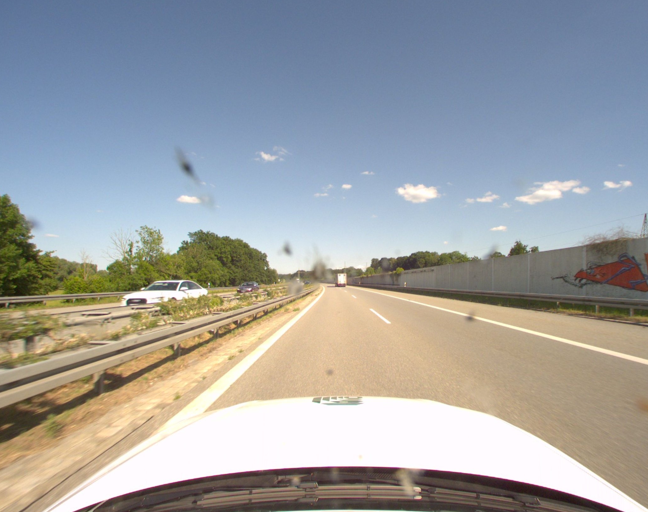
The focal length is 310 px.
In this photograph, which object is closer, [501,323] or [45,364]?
[45,364]

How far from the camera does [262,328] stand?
34.5 feet

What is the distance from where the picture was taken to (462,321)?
10681mm

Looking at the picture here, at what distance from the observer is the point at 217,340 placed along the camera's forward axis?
25.2ft

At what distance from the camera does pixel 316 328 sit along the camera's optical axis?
388 inches

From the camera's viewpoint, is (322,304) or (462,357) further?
(322,304)

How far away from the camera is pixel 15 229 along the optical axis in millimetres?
36013

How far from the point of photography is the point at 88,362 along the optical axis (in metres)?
3.47

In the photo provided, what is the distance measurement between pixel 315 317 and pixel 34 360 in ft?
35.3

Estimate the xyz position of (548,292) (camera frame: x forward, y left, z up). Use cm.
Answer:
(1647, -1242, -198)

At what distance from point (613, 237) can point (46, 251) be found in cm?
5738

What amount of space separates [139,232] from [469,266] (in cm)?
6628

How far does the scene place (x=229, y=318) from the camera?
8028 mm

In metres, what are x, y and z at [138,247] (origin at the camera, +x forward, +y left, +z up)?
(63.34, 37.28, 1.48)

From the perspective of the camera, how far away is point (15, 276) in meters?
32.1

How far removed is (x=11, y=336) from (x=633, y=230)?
18.7m

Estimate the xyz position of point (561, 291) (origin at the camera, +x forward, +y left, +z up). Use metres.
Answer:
(15.48, -12.41, -1.86)

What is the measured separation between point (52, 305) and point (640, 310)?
28.8 meters

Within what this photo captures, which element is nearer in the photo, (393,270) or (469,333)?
(469,333)

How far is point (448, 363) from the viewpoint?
5.37 meters

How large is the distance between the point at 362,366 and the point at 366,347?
61.4 inches

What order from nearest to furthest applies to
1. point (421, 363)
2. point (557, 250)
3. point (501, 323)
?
point (421, 363)
point (501, 323)
point (557, 250)

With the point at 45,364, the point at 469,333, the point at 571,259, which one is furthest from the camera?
the point at 571,259
